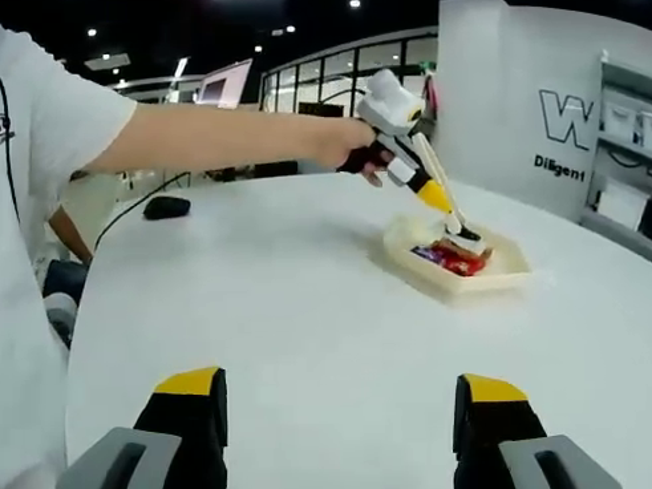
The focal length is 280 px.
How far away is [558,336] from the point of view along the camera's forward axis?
0.212 meters

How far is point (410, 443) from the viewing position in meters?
0.134

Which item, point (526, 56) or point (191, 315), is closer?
point (191, 315)

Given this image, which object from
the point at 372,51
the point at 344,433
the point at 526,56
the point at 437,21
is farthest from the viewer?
the point at 372,51

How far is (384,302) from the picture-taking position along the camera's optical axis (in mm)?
276

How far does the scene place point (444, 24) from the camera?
2073 millimetres

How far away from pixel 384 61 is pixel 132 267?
173.01 inches

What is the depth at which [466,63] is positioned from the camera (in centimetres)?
205.6

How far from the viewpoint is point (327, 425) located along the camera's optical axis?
0.485 feet

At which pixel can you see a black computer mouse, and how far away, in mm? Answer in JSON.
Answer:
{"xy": [169, 206], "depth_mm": 472}

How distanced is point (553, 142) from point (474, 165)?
0.830 m

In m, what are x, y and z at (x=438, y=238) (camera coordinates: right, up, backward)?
(0.179, 0.010, -0.422)

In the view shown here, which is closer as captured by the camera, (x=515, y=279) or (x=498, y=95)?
(x=515, y=279)

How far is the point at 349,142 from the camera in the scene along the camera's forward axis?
347 mm

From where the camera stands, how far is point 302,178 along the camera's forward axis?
2.680 ft

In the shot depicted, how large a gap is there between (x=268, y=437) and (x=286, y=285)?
17.5 cm

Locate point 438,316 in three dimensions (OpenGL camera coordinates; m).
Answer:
(0.110, -0.071, -0.253)

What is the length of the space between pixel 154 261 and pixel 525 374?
428 mm
